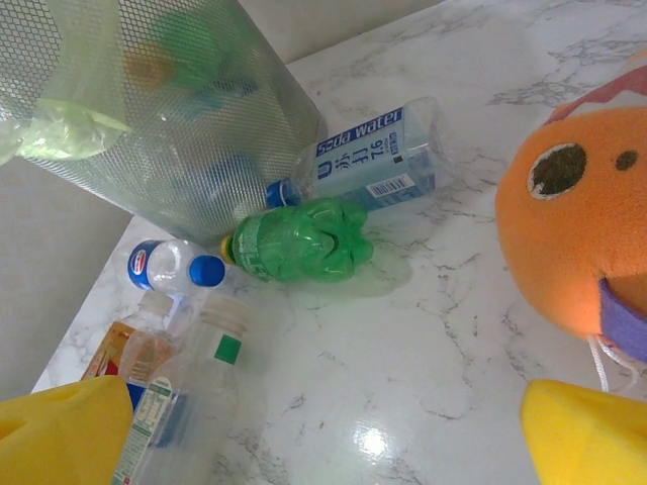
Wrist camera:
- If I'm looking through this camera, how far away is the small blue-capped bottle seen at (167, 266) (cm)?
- Roughly 39.4 centimeters.
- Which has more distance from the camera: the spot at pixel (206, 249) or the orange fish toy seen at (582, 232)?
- Probably the spot at pixel (206, 249).
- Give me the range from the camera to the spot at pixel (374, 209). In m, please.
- The camera is 0.321 meters from the spot at pixel (374, 209).
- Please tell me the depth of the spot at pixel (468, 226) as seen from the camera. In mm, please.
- That's 269 millimeters.
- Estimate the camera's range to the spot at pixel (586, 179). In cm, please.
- About 14.1 centimeters from the camera.
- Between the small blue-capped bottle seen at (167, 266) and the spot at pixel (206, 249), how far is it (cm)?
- 4.2 centimeters
